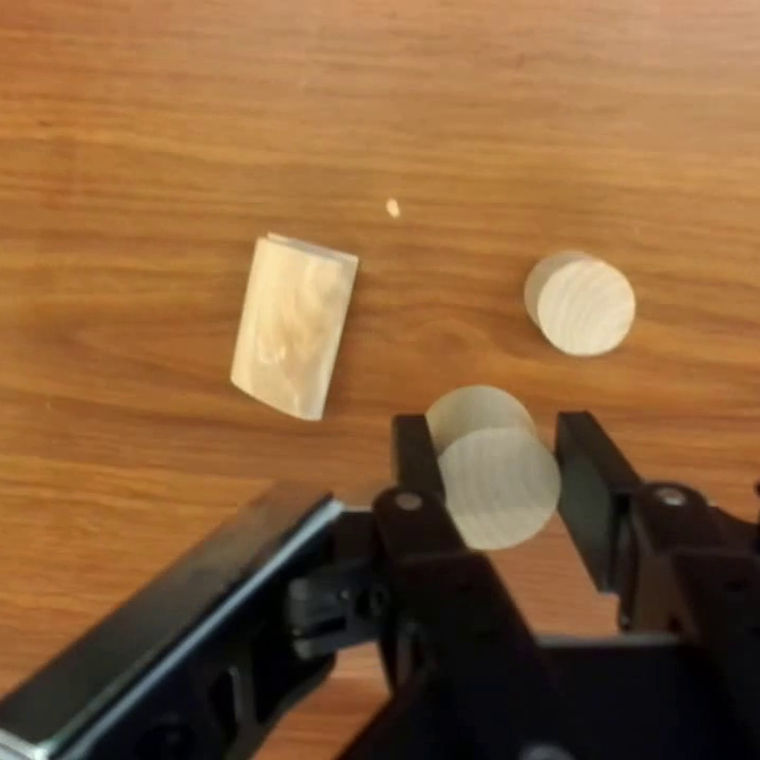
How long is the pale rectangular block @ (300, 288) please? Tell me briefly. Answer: 0.052 m or so.
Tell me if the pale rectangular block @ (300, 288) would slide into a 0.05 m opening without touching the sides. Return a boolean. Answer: True
